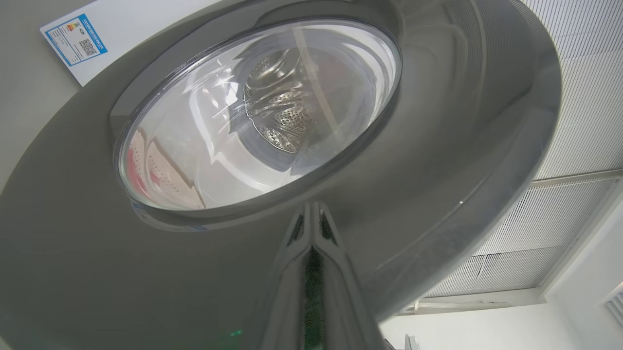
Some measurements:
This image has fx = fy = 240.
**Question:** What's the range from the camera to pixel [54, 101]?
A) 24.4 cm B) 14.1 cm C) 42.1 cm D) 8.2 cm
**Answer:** C) 42.1 cm

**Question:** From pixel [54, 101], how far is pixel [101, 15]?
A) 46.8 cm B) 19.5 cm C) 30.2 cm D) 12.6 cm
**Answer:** B) 19.5 cm

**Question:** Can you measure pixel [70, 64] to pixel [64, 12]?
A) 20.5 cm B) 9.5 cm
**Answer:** B) 9.5 cm

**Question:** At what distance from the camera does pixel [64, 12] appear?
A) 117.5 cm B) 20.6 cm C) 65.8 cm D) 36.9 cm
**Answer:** D) 36.9 cm

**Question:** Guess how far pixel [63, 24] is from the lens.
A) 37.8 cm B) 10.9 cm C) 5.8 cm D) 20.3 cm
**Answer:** A) 37.8 cm

